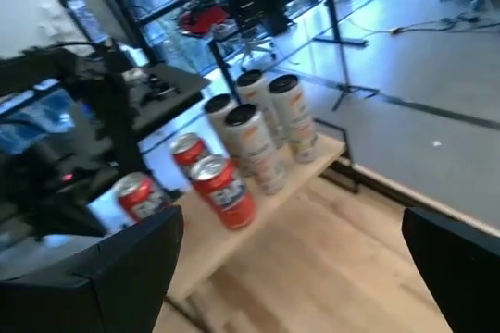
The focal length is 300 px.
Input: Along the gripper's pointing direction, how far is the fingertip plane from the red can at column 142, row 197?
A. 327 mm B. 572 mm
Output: A
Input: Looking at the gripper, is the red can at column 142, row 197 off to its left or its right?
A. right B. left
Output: B
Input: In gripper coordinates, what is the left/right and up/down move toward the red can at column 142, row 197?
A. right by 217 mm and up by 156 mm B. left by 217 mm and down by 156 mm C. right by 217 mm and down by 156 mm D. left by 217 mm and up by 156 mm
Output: B
